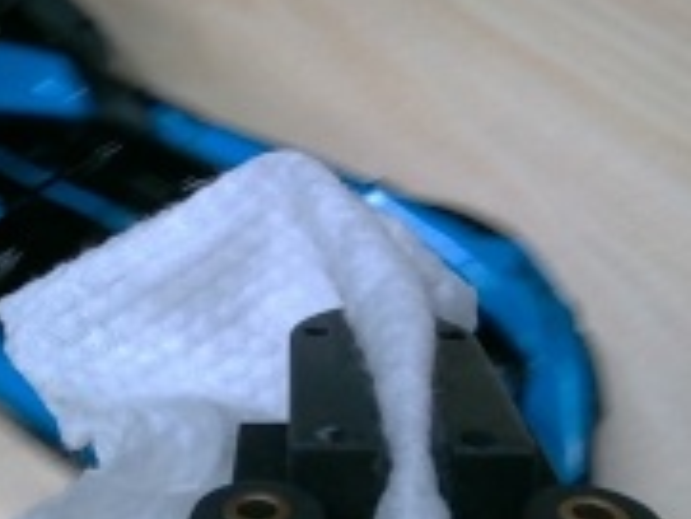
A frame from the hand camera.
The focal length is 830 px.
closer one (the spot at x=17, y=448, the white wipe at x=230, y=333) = white wipe at x=230, y=333
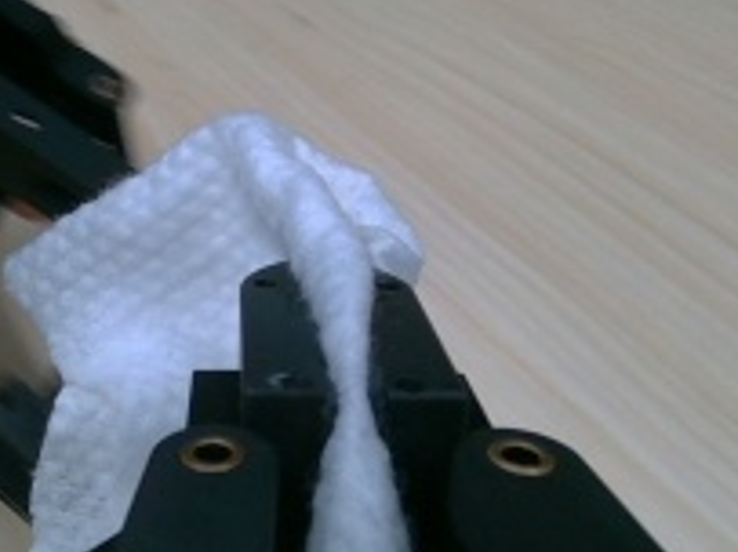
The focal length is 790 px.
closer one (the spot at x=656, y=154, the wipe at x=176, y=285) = wipe at x=176, y=285
